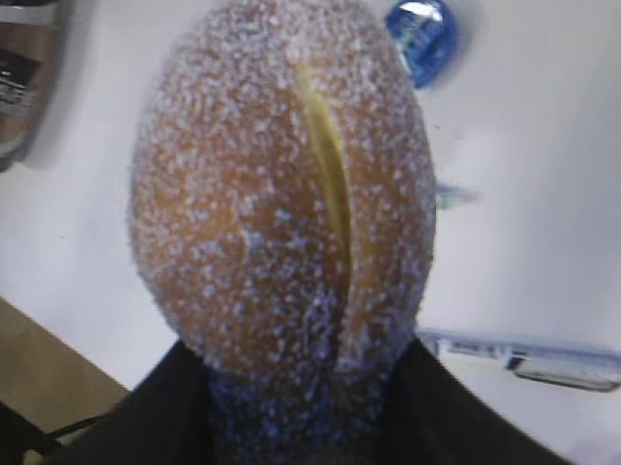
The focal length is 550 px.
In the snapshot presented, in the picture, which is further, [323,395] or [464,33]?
[464,33]

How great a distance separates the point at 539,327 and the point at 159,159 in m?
0.239

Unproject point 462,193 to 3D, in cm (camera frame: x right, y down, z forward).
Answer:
(7.7, -2.0, 28.4)

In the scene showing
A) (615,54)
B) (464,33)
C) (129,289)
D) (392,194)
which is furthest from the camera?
(129,289)

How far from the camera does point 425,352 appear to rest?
0.097 meters

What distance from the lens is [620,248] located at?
0.260 metres

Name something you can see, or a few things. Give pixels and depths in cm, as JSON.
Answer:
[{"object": "roll", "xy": [282, 202], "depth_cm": 8.3}]

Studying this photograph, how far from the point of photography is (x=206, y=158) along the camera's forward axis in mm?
85

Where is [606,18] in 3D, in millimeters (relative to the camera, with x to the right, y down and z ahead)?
(134, -97, 252)

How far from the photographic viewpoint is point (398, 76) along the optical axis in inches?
3.46

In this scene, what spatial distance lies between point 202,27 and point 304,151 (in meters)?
0.031

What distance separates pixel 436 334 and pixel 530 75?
13.8 cm

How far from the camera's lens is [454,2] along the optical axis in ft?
0.907

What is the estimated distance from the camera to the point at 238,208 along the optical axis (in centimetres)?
8.3

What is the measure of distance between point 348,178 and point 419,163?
1.3 centimetres

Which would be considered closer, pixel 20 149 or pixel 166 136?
pixel 166 136

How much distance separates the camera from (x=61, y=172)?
39.0 centimetres

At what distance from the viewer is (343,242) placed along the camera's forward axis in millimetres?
86
